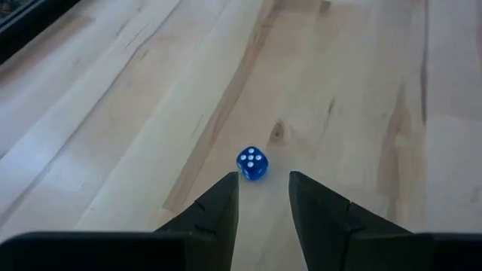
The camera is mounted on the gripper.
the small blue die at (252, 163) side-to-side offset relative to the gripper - left by 0.005 m
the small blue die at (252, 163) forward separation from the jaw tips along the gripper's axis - 0.025 m
